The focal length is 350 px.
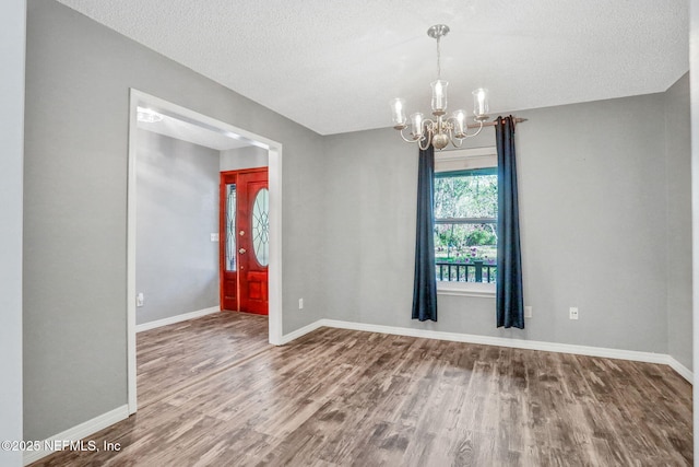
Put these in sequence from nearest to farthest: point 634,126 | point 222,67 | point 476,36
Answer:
point 476,36
point 222,67
point 634,126

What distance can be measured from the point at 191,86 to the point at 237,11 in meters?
0.97

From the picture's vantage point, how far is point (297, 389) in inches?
111

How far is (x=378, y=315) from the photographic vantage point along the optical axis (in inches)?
178

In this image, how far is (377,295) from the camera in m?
4.54

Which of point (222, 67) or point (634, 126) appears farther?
point (634, 126)

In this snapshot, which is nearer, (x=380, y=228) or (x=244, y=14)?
(x=244, y=14)

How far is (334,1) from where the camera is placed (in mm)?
2039

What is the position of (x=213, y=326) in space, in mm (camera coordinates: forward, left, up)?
(4738, 1864, -1273)

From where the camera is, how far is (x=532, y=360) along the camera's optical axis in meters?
3.46

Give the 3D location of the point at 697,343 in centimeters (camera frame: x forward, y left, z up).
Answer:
(123, -124, -39)

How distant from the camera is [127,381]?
2.40 metres

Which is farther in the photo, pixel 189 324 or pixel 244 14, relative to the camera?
pixel 189 324

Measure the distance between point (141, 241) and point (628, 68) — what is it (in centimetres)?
555

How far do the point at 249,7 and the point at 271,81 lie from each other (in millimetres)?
1030

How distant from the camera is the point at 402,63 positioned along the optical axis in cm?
281

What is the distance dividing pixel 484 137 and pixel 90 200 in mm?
3790

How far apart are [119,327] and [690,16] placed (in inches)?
132

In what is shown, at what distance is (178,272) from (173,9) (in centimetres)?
376

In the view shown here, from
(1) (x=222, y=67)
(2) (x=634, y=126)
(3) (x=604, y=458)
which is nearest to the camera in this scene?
(3) (x=604, y=458)

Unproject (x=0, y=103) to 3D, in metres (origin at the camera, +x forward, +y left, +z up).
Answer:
(1.00, 1.01, 0.38)

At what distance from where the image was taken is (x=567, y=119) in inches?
145

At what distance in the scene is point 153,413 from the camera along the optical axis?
2430mm
